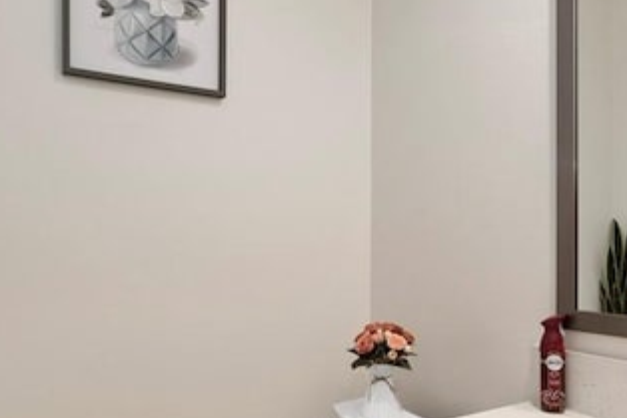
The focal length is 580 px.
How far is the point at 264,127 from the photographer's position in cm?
192

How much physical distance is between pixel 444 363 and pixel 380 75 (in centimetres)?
102

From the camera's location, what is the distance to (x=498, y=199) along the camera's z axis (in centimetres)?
162

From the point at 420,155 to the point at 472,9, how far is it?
1.51ft

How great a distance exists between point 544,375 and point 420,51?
1073 mm

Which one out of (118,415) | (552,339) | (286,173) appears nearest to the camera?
(552,339)

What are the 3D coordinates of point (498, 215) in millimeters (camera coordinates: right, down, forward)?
(519, 19, 1625)

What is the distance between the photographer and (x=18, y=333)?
153 centimetres

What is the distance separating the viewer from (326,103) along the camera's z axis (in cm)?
205

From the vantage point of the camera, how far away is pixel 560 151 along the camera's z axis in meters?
1.44

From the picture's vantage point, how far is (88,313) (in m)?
1.62

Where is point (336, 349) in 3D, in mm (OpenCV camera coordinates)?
(83, 493, 2030)

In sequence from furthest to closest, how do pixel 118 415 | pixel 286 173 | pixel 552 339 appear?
pixel 286 173, pixel 118 415, pixel 552 339

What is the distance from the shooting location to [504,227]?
1605mm

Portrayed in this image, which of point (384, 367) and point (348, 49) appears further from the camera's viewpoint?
point (348, 49)

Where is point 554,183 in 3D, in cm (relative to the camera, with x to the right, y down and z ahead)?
(61, -6, 147)

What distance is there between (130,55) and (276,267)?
779 mm

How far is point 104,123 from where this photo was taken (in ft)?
5.46

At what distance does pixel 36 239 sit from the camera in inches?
61.5

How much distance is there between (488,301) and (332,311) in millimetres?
588

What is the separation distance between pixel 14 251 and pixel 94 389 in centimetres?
43

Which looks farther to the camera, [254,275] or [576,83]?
[254,275]

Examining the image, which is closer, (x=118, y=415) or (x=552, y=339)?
(x=552, y=339)
